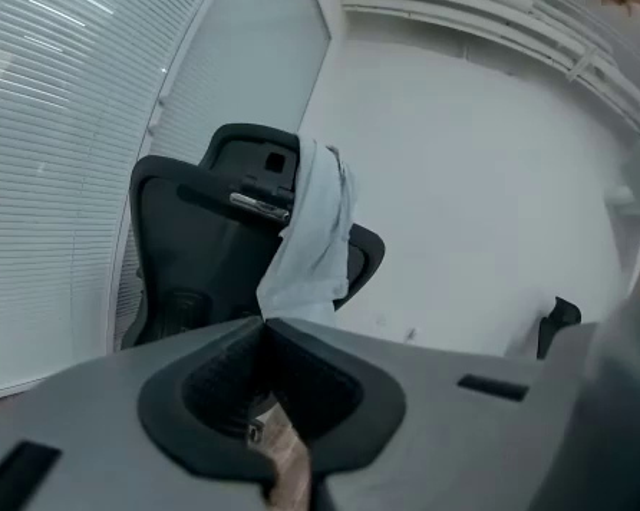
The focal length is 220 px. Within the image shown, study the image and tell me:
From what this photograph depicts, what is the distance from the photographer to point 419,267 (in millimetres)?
1696

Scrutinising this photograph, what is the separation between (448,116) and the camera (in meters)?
1.48

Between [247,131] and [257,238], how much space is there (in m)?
0.20

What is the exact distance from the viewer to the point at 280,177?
29.7 centimetres

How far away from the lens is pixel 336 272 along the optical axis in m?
0.35

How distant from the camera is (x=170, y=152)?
2.013 ft

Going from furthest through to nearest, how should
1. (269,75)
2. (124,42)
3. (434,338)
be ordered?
(434,338)
(269,75)
(124,42)

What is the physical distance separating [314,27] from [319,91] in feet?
1.62

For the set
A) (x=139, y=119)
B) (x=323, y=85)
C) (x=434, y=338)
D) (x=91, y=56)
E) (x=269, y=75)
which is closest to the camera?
(x=91, y=56)

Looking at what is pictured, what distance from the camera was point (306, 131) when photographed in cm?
151.6

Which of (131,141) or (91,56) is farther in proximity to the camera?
(131,141)

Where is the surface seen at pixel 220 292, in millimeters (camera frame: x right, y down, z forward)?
(-218, 88, 452)

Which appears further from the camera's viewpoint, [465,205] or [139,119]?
[465,205]

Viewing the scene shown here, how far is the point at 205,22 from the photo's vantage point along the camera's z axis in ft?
1.42

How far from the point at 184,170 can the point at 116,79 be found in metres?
0.49

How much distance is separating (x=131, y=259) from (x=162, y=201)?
55.5cm

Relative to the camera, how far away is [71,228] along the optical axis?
388 millimetres

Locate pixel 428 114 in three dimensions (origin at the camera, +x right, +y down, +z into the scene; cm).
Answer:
(93.5, -108.0, 150.1)

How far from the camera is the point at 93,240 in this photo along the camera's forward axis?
48.0 cm

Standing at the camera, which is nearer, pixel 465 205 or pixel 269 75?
pixel 269 75

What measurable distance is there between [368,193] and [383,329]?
3.601ft

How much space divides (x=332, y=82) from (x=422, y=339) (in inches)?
90.44

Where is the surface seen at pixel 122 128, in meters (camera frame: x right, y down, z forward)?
(-0.592, -0.377, 0.410)
